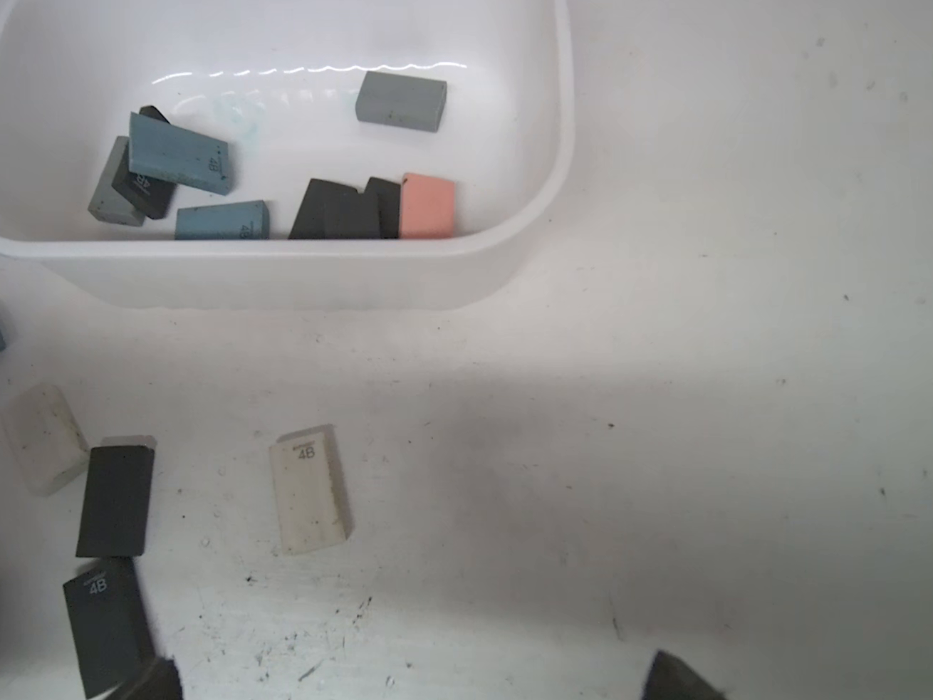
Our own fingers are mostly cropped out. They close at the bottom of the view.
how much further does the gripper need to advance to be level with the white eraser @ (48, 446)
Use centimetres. 12.2 centimetres
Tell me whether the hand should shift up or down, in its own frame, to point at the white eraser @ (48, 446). down
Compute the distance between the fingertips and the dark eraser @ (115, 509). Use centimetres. 16.8 centimetres
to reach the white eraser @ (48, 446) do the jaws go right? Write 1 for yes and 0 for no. 0
